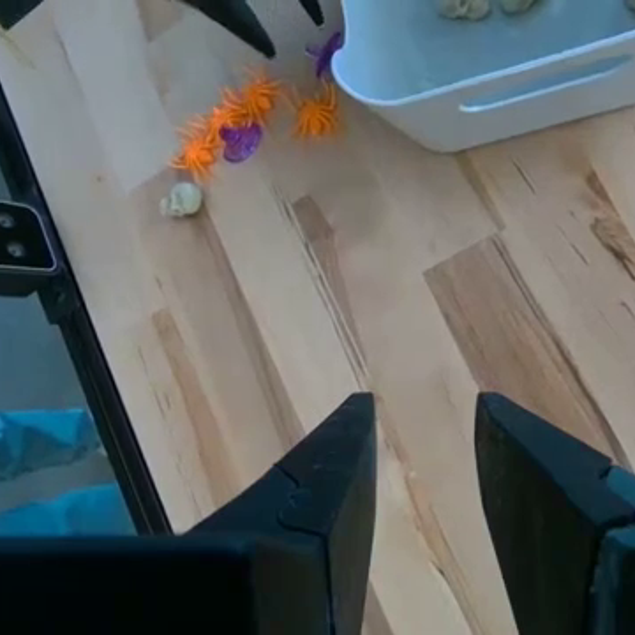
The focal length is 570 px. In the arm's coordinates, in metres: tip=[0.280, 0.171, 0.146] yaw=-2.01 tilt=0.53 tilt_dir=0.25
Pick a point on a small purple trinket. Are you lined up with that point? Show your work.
Small purple trinket: at (240, 138)
Going straight down, the gripper lands at: (522, 372)
Gap right in the picture ~ -0.141 m
Gap up in the picture ~ 0.118 m
Picture right, in the arm's axes = (cos(yaw), sin(yaw)) = (cos(-2.01), sin(-2.01)) = (-0.425, -0.905)
Picture up, in the arm's axes = (-sin(yaw), cos(yaw)) = (0.905, -0.425)
Move = gap right * picture right + gap up * picture up = -0.141 * (-0.425, -0.905) + 0.118 * (0.905, -0.425) = (0.167, 0.077) m
Goal = tip + move = (0.280, 0.171) + (0.167, 0.077) = (0.447, 0.248) m
Distance to move = sqrt(0.167**2 + 0.077**2) = 0.184 m
Lined up (within 0.02 m)? 0.184 >= 0.02, so no
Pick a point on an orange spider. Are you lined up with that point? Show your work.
Orange spider: at (194, 159)
Going straight down, the gripper lands at: (522, 372)
Gap right in the picture ~ -0.167 m
Gap up in the picture ~ 0.109 m
Picture right, in the arm's axes = (cos(yaw), sin(yaw)) = (cos(-2.01), sin(-2.01)) = (-0.425, -0.905)
Picture up, in the arm's axes = (-sin(yaw), cos(yaw)) = (0.905, -0.425)
Move = gap right * picture right + gap up * picture up = -0.167 * (-0.425, -0.905) + 0.109 * (0.905, -0.425) = (0.170, 0.105) m
Goal = tip + move = (0.280, 0.171) + (0.170, 0.105) = (0.450, 0.276) m
Distance to move = sqrt(0.170**2 + 0.105**2) = 0.200 m
Lined up (within 0.02 m)? 0.200 >= 0.02, so no
